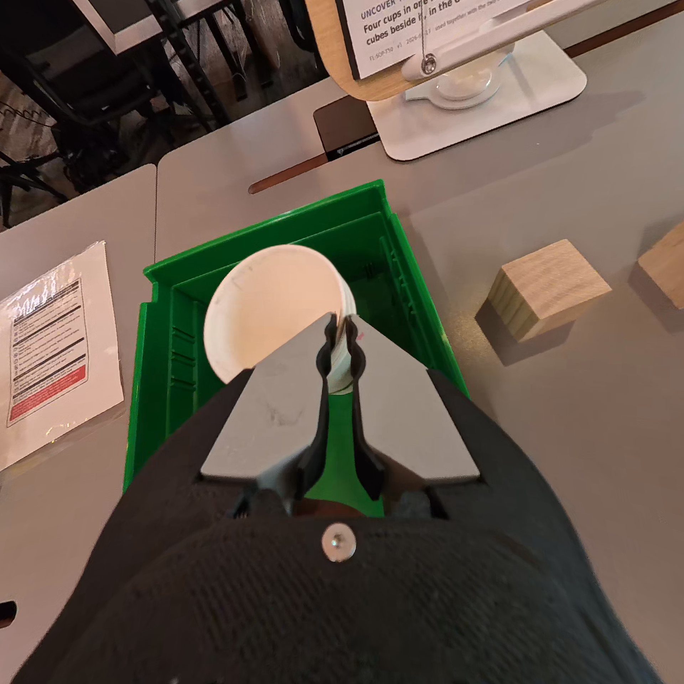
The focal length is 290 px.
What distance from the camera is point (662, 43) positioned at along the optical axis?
0.312 meters

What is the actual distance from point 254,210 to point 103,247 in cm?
25.5

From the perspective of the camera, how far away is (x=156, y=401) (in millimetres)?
214

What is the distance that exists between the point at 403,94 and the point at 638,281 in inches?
13.80

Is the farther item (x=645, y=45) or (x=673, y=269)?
(x=645, y=45)

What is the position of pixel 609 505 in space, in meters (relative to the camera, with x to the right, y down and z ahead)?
(0.184, 0.112, 0.197)

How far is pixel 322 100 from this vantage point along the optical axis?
1.404 feet

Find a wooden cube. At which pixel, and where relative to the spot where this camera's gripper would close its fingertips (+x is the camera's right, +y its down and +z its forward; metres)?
(544, 285), offset (0.147, -0.027, 0.056)

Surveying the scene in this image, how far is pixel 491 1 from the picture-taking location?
0.214 meters

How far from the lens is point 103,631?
0.132 ft

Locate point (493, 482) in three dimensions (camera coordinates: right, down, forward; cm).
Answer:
(3.3, 3.1, 6.3)

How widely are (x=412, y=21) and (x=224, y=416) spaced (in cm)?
31.0

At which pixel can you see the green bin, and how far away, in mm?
(259, 229), 230 mm

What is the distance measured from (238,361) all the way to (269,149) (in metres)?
0.390

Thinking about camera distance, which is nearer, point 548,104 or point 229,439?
point 229,439

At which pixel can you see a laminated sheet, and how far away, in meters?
[48,333], 0.405 meters

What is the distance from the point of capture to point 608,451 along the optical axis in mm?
207

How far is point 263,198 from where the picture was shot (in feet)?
1.277

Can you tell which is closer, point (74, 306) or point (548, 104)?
point (548, 104)

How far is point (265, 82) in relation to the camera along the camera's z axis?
181.2 cm
